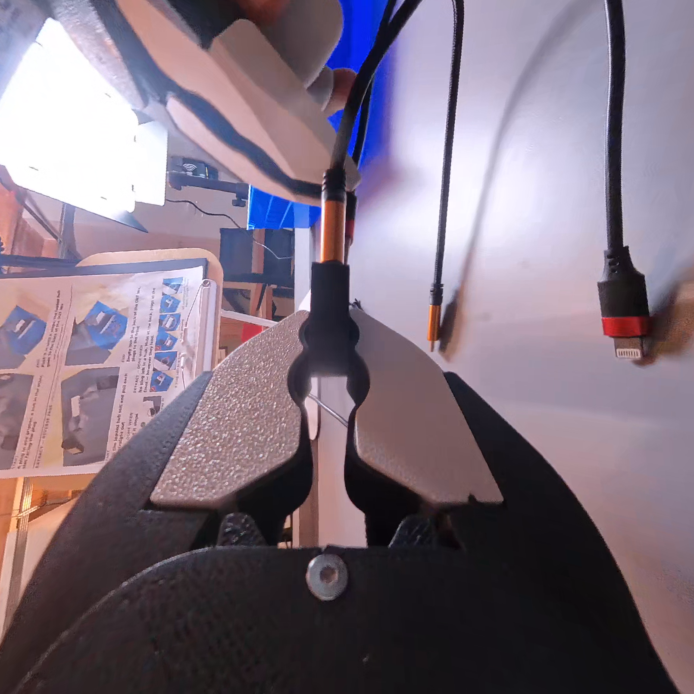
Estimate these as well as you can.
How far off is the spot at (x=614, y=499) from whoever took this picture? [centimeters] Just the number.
11.4
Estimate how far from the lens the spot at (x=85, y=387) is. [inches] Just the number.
17.7
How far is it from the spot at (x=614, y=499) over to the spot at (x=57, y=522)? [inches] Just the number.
221.2
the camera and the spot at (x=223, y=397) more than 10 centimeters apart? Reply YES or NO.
NO.
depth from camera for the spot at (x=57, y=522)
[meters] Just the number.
3.985
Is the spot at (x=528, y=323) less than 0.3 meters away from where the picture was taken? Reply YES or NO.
YES.
